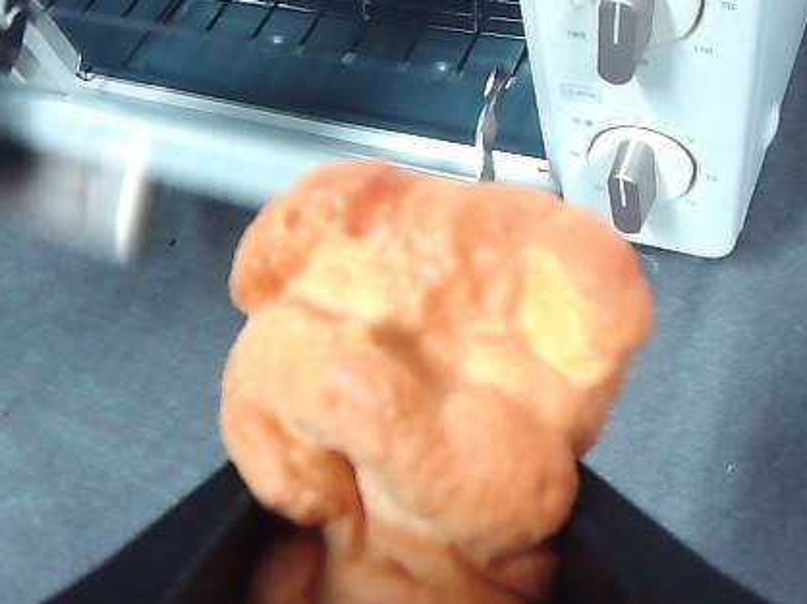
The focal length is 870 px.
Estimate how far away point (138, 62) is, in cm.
47.8
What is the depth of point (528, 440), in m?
0.09
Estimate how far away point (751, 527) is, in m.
0.30
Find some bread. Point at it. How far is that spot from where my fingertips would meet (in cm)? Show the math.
Where the fingertips would meet: at (404, 465), depth ≈ 12.3 cm
Bread: at (445, 330), depth ≈ 9.8 cm
Ahead = object depth − fingertip depth = 9.8 − 12.3 = -2.5 cm
Right of the fingertips ≈ 0.4 cm
Down from the fingertips ≈ -2.1 cm
Total distance = √(ahead² + right² + down²) = √((-2.5)² + 0.4² + (-2.1)²) = 3.3 cm
